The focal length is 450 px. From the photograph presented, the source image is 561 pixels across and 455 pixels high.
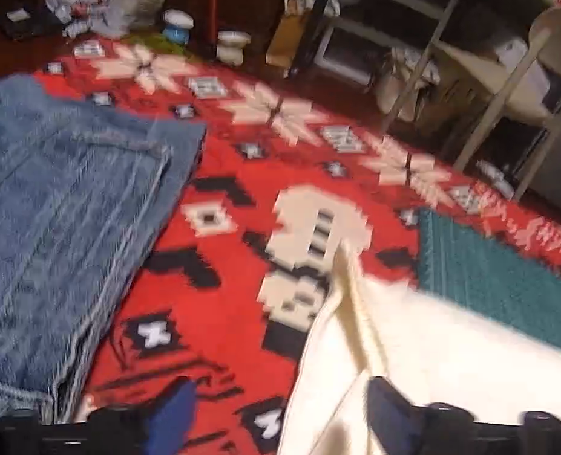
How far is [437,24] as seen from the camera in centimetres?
173.9

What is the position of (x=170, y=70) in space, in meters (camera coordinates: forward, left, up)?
(0.406, 0.104, 0.153)

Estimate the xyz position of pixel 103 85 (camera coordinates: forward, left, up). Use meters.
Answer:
(0.357, 0.152, 0.127)

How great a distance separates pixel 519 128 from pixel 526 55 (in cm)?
79.3

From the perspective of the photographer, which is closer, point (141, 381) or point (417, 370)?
point (141, 381)

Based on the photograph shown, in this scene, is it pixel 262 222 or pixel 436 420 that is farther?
pixel 262 222

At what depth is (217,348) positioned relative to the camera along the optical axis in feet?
0.69

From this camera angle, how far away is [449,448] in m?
0.08

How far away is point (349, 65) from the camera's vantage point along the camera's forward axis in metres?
1.94

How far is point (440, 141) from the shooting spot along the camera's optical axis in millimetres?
1647

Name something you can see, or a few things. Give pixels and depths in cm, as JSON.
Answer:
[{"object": "cream knit sweater", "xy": [497, 393], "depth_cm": 22.0}, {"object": "red patterned rug", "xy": [224, 235], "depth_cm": 26.9}]

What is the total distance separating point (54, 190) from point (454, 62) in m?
1.20

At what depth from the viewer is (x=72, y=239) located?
196 mm

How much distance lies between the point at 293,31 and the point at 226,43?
269mm

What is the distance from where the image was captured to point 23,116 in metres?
0.24

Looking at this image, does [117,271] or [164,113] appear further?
[164,113]

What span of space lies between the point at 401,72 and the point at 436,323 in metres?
1.63

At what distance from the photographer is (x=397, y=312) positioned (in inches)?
9.48
